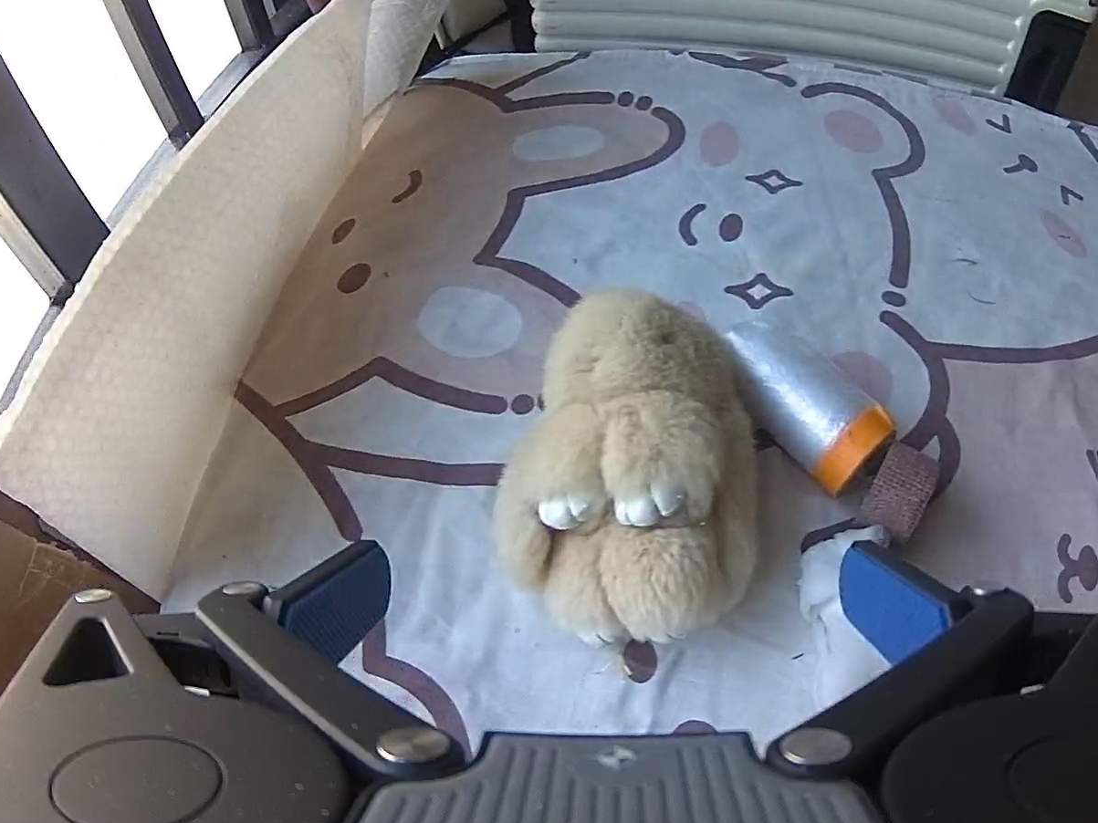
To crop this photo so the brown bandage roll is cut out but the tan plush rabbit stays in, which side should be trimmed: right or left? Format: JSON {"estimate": "right"}
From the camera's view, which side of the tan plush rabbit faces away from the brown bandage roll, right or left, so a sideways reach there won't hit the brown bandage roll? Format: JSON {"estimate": "left"}
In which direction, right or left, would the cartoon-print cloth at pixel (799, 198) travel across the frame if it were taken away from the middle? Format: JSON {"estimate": "right"}
